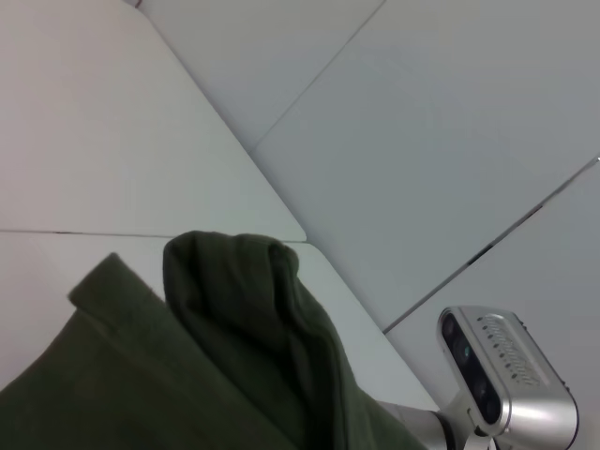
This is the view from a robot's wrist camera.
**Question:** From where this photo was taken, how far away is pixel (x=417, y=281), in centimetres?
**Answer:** 84.7

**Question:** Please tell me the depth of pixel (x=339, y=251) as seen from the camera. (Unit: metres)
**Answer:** 0.911

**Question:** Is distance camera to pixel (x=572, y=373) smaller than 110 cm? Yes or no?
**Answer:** Yes.

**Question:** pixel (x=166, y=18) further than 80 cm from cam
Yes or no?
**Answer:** Yes.

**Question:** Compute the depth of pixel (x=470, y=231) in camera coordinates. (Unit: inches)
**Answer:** 32.0

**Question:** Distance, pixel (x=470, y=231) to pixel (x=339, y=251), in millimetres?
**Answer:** 204

